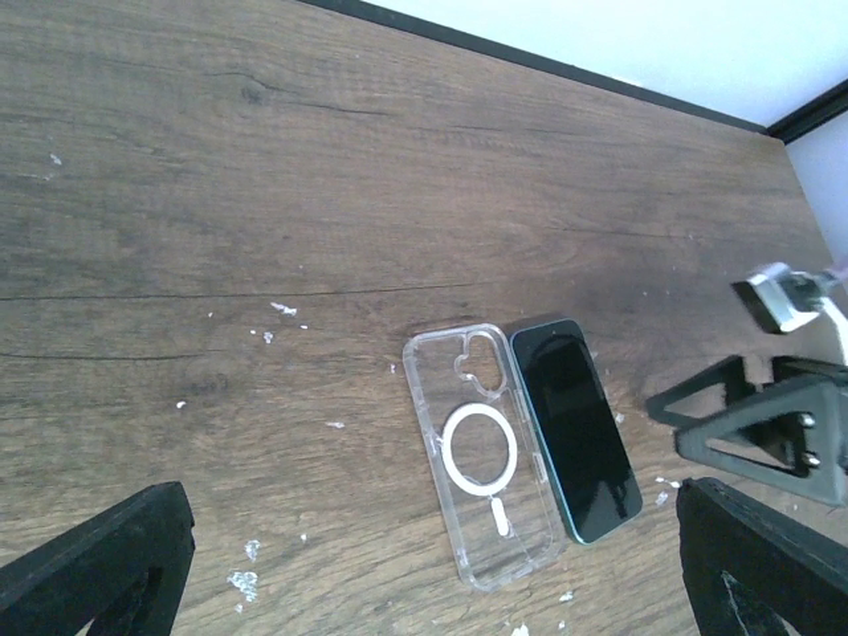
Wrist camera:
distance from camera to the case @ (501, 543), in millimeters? 310 millimeters
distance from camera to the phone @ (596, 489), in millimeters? 350 millimeters
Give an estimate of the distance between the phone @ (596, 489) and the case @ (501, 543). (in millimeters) 83 millimeters
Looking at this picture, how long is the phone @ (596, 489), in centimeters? 14.7 centimeters
